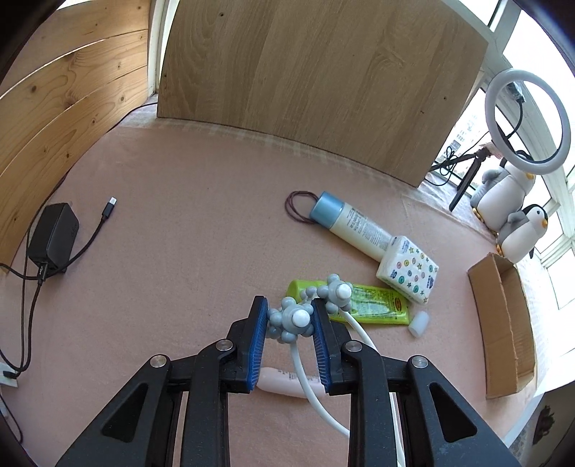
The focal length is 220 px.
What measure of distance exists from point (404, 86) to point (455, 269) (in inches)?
12.83

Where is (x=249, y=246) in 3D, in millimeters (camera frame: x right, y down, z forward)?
(-39, 1, 217)

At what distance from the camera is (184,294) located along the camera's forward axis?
172 millimetres

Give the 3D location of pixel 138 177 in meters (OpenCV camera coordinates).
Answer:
(-0.189, -0.084, 0.223)

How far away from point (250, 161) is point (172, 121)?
7.08 inches

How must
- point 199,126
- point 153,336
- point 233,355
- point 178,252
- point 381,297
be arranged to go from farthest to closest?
point 199,126, point 381,297, point 178,252, point 153,336, point 233,355

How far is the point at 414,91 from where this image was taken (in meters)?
0.268

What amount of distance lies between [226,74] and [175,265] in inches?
11.88

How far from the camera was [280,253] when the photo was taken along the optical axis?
0.731ft

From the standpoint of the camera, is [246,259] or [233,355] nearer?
[233,355]

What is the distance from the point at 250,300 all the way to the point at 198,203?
0.121m

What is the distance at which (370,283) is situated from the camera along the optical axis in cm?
23.4

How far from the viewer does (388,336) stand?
20.3 cm

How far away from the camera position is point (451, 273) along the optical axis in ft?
0.960

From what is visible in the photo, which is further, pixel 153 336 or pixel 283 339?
pixel 153 336

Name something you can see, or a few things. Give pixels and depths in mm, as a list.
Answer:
- blue-capped bottle [354, 224]: 239 mm
- soft tissue pack [408, 271]: 209 mm
- grey knobbed roller heads [293, 317]: 104 mm

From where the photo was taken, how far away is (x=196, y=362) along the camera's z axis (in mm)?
69

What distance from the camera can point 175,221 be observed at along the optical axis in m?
0.208
